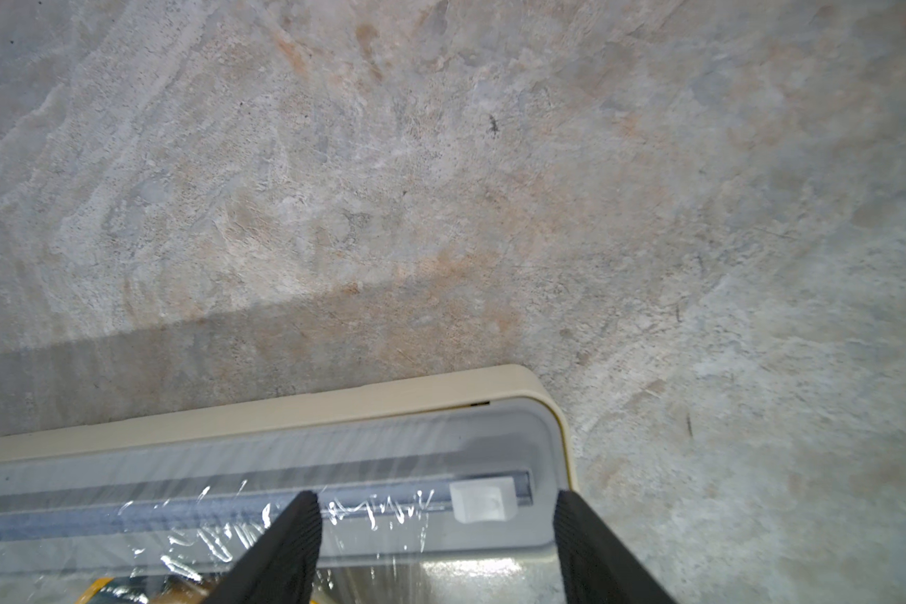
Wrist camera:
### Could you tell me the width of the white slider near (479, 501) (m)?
Something like 0.013 meters.

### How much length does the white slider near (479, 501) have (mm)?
Estimated 21 millimeters.

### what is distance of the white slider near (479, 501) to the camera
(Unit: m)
The white slider near (479, 501) sits about 0.114 meters away.

